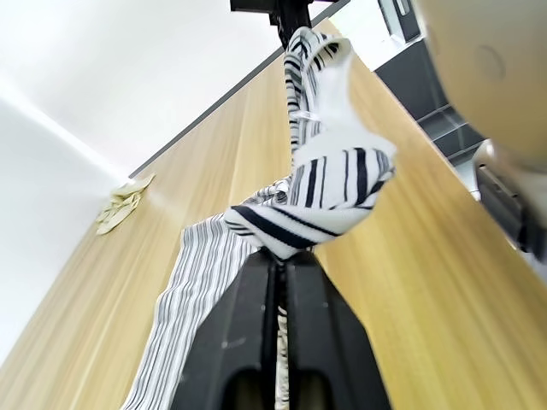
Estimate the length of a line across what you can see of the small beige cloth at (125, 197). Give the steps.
True size ≈ 21.3 cm
Endpoints: (98, 225), (145, 178)
Size in pixels = √((145 - 98)² + (225 - 178)²) = 66 px
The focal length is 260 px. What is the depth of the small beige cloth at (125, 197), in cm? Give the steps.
Distance = focal length · true size / size in pixels = 260 · 21.3 / 66 = 83.9 cm
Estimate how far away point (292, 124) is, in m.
0.113
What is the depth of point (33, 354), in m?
0.540
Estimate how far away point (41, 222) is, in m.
0.775
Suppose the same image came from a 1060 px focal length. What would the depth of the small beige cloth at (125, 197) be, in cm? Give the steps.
Distance = focal length · true size / size in pixels = 1060 · 21.3 / 66 = 342.1 cm
